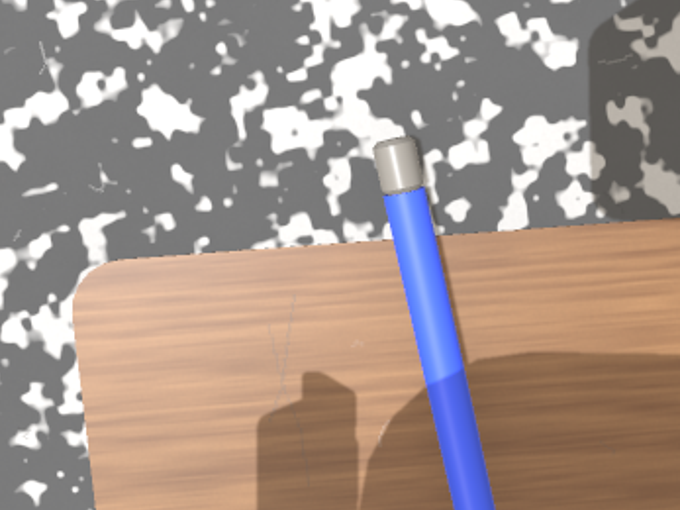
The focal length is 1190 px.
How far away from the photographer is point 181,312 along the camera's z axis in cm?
24.0

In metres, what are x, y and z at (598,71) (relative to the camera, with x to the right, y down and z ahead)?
(0.051, -0.036, 0.233)

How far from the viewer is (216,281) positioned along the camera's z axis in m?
0.239

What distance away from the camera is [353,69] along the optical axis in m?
0.233

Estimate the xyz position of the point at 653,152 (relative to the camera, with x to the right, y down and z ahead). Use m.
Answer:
(0.062, -0.021, 0.235)

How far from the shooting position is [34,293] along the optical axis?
24.0 centimetres

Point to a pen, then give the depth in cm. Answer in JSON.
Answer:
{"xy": [441, 365], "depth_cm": 23.2}

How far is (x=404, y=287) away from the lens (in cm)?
23.3

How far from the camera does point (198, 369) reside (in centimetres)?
24.1

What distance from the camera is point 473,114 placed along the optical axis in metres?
0.234

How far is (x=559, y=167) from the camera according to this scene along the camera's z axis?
0.773ft
